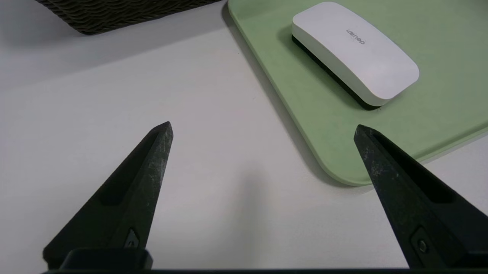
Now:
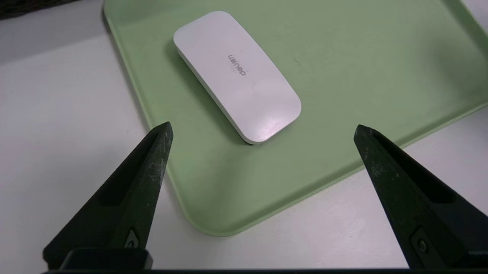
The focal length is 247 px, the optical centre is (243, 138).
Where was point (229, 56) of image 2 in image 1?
[347, 30]
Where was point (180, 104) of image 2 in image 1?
[298, 77]
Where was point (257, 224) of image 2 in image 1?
hidden
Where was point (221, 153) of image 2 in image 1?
[343, 117]
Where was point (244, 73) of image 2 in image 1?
[363, 42]
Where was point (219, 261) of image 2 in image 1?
[358, 214]
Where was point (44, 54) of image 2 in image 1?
[179, 43]
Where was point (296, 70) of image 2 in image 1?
hidden
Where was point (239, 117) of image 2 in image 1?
[365, 77]
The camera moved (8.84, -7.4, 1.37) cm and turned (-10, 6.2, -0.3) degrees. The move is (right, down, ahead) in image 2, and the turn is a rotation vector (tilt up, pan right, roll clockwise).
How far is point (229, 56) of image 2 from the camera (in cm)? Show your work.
In image 1: (347, 30)
Lens distortion: small
With the camera's turn undone = (347, 30) rotated by (10, -6.2, 0.3) degrees = (326, -20)
Shift in x = 326 − 229 = 97 px
Pixels from centre = 326 − 243 = 83 px
Depth = (focal length × move right − pixels from centre × move ahead) ÷ shift = (247 × 8.84 − 83 × 1.37) ÷ 97 = (2183.48 − 113.71) ÷ 97 = 2069.77 ÷ 97 = 21.3 cm
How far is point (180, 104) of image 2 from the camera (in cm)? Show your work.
In image 1: (298, 77)
Lens distortion: small
With the camera's turn undone = (298, 77) rotated by (10, -6.2, 0.3) degrees = (273, 31)
Shift in x = 273 − 180 = 93 px
Pixels from centre = 273 − 243 = 30 px
Depth = (focal length × move right − pixels from centre × move ahead) ÷ shift = (247 × 8.84 − 30 × 1.37) ÷ 93 = (2183.48 − 41.1) ÷ 93 = 2142.38 ÷ 93 = 23.0 cm
